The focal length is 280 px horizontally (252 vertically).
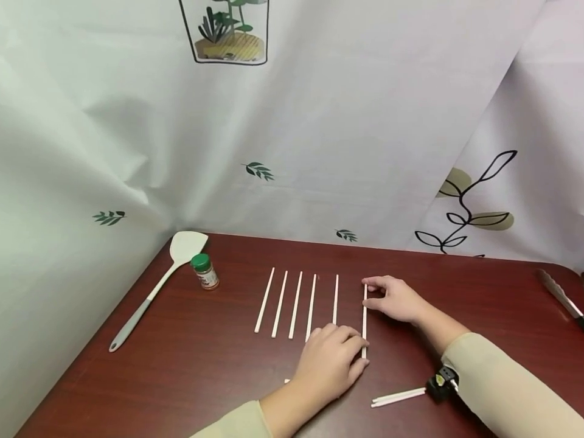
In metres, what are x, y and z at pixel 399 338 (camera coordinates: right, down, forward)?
(0.203, 0.249, 0.515)

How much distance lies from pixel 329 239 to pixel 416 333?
30.1 cm

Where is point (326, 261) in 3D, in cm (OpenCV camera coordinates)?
(8.4, 11.6, 68.4)

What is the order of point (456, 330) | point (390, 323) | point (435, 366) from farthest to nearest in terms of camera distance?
point (390, 323)
point (435, 366)
point (456, 330)

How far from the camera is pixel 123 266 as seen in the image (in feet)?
1.975

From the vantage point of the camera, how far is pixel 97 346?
21.39 inches

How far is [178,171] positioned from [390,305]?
506 mm

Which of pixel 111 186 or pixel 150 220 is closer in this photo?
pixel 111 186

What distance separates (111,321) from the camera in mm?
582

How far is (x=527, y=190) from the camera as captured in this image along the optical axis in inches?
20.04

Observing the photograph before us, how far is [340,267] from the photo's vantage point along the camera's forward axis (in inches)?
26.07

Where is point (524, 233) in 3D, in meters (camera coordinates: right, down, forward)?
(0.502, 0.035, 0.578)

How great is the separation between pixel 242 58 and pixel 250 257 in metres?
0.475

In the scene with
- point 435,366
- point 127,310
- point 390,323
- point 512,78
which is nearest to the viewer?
point 512,78

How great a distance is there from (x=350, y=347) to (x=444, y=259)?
14.55 inches

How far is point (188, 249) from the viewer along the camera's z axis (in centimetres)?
69.9

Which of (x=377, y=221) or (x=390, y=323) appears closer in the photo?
(x=390, y=323)

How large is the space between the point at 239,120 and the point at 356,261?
0.435 meters

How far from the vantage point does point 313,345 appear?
0.451 meters

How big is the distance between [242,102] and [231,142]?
3.50 inches

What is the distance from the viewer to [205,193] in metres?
0.643

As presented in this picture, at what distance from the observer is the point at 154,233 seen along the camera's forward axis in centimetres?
66.1

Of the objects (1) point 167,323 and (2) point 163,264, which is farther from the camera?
(2) point 163,264
